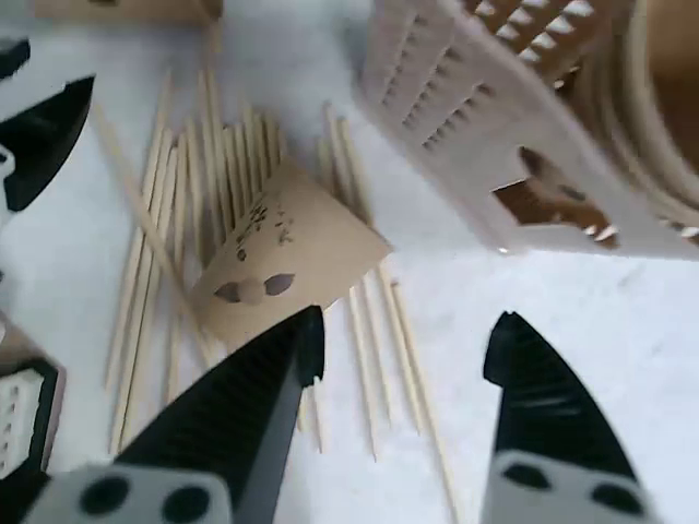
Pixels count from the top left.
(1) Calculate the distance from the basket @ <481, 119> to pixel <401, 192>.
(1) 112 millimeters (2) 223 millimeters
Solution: 1
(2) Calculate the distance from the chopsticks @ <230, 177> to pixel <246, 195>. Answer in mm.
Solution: 14 millimeters
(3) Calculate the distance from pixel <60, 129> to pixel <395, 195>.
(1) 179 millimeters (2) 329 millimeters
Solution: 1
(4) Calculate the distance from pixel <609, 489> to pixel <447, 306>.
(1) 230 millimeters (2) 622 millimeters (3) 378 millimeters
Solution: 1
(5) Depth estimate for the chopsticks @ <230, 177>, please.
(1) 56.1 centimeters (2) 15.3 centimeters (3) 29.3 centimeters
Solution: 3
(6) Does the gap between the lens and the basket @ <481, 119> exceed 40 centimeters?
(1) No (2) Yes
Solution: 1
